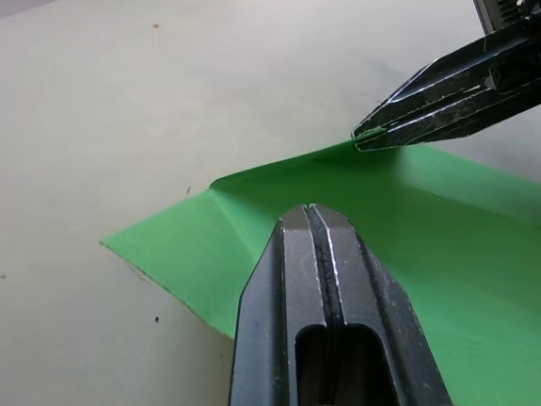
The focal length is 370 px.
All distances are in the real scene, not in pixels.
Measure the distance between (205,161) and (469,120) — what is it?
0.329ft

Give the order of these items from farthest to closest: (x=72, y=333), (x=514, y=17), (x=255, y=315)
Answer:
1. (x=514, y=17)
2. (x=72, y=333)
3. (x=255, y=315)

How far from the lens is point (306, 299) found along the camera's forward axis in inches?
2.45

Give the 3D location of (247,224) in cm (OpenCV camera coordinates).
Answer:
(-0.7, 0.7, 11.8)

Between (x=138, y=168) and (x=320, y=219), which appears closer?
(x=320, y=219)

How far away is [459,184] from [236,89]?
0.356ft

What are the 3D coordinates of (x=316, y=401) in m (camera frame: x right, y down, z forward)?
(0.008, 0.033, 0.061)

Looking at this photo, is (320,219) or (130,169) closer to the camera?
(320,219)

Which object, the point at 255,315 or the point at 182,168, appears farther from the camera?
the point at 182,168

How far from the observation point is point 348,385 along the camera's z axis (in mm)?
62

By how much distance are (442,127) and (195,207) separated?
94mm

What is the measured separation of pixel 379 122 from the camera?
0.442 ft

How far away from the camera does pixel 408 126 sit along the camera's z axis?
0.134 m

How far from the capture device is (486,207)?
150 millimetres

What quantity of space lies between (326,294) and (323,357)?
10mm

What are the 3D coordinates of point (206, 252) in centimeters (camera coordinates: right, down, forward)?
(-1.8, 1.4, 10.8)

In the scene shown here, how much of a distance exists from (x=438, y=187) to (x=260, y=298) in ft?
0.371

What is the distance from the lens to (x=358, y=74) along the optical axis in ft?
0.624

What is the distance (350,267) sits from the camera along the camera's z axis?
67mm

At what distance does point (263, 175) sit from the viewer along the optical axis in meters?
0.137

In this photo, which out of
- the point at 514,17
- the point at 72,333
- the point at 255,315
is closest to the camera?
the point at 255,315

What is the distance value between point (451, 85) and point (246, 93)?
8.8 centimetres

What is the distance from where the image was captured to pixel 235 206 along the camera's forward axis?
0.125 m
